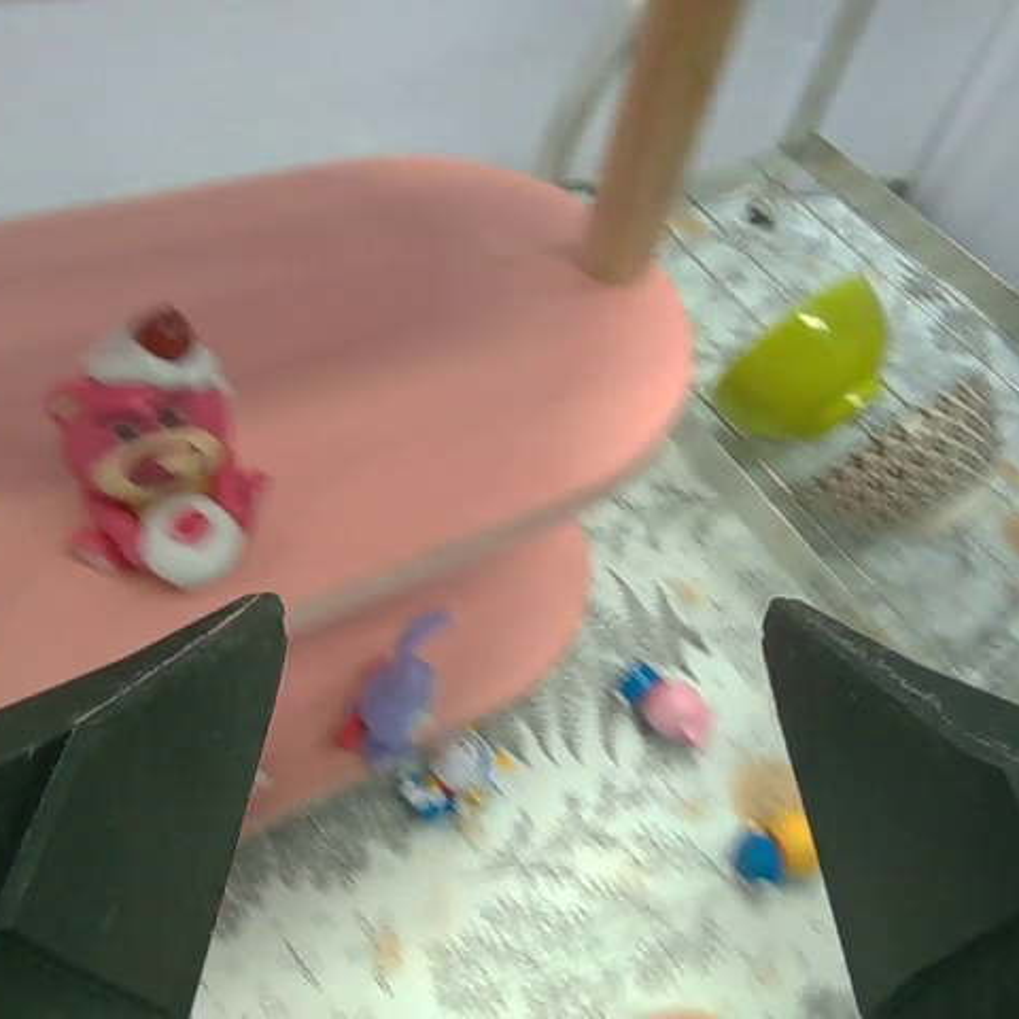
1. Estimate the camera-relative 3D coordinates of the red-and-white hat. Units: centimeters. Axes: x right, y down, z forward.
(-8.1, -3.6, 18.0)
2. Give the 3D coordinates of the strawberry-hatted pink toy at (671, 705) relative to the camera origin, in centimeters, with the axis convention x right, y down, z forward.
(6.9, 9.2, 40.7)
